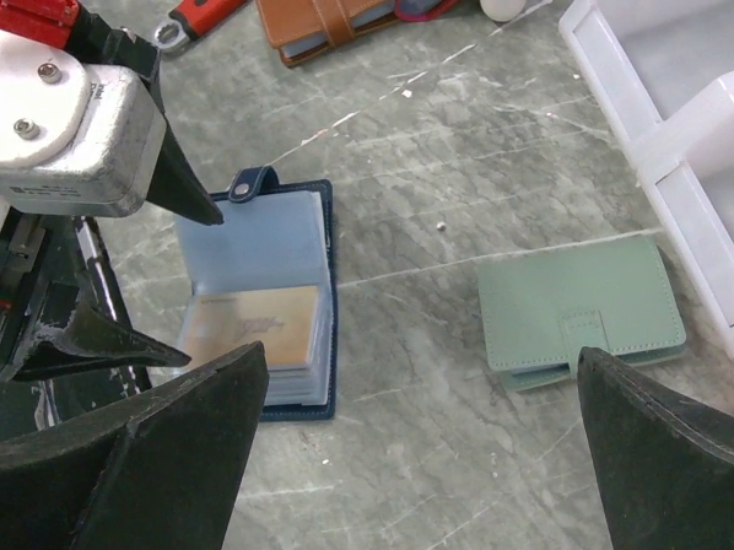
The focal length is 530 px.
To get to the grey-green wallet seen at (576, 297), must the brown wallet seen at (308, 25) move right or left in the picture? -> Right
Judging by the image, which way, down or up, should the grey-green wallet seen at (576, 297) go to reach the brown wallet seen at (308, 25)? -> Up
